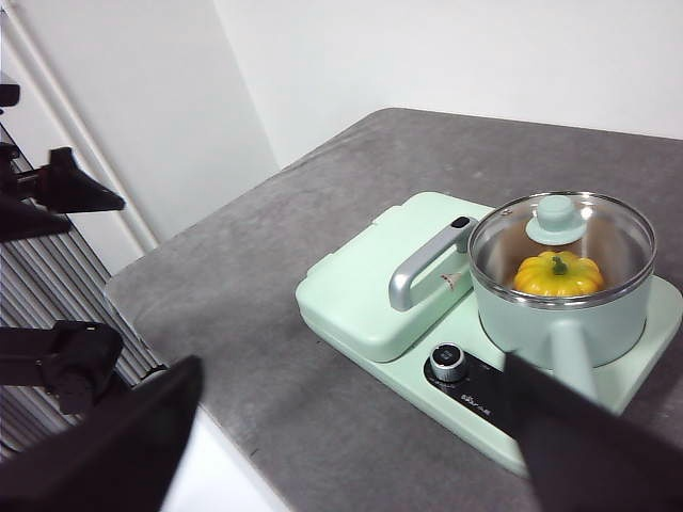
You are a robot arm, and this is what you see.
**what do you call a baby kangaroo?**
a joey

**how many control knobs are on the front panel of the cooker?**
just one

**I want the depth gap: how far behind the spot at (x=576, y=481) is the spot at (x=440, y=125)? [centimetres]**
~96 cm

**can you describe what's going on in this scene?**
a mint green cooking appliance sits on a dark grey table, with a glass-lidded pot on one side and a closed section with a silver handle on the other. a small yellow pumpkin is visible through the glass. black robot parts show at the left and bottom edges, and the walls behind are white.

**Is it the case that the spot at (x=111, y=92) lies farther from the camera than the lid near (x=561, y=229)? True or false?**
true

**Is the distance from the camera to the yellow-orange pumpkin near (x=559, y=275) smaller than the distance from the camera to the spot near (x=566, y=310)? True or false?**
false

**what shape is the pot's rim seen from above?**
round

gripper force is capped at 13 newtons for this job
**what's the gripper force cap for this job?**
13 newtons

